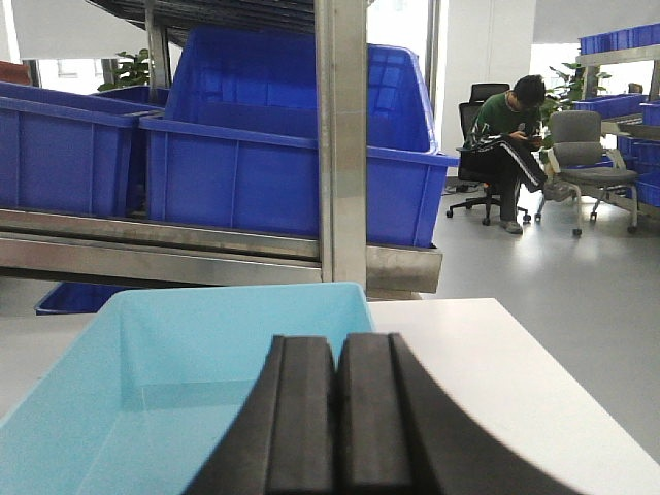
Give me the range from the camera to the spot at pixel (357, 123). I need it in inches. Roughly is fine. Somewhere near 26 inches.
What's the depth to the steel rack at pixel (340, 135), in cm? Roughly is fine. Around 66 centimeters.
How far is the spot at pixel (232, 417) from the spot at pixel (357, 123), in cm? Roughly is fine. That's roughly 38 centimeters.
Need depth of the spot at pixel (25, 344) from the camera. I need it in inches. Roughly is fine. It's 24 inches away.
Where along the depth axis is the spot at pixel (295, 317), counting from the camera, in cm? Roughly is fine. Maybe 51 centimeters.
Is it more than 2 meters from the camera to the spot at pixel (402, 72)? no
